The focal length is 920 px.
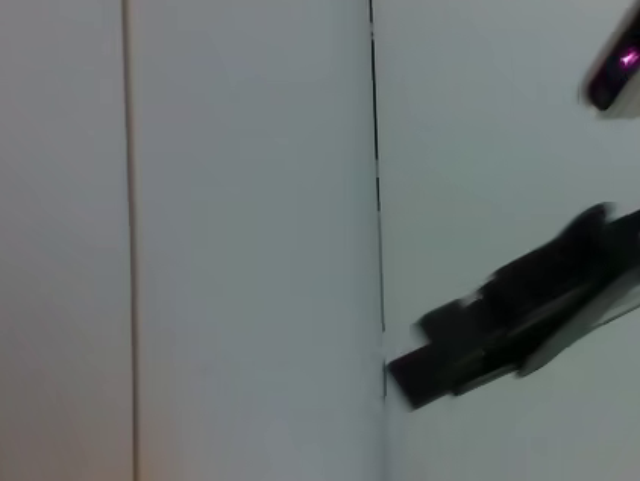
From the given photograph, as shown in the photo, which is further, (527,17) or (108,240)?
(527,17)

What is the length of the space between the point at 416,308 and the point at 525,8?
314mm

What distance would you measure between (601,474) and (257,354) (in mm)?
351

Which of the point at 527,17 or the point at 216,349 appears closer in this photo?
the point at 216,349

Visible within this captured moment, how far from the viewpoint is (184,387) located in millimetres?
643

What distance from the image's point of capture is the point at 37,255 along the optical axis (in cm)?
53.3

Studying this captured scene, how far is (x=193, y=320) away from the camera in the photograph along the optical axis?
658 mm

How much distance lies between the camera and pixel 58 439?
538mm

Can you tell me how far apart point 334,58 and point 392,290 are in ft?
0.788

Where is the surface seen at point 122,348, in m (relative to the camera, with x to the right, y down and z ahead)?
(-0.124, 0.068, 0.589)

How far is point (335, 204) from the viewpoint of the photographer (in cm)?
87.5

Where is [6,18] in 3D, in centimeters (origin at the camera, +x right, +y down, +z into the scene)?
(-17.1, -12.1, 52.9)

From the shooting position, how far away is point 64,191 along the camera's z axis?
55.6 centimetres

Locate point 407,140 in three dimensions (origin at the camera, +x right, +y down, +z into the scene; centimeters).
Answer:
(9.0, -10.3, 95.3)

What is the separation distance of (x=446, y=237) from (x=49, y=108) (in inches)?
18.62

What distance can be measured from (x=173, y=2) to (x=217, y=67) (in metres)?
0.062

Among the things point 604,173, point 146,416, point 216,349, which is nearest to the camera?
point 146,416

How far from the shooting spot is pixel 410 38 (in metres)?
0.959

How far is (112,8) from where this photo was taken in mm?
610

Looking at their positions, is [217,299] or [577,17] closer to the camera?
[217,299]

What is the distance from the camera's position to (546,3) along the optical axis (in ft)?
2.921

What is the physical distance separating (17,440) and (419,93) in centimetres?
57.4

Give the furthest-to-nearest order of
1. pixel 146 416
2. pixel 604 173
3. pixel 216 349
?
pixel 604 173
pixel 216 349
pixel 146 416
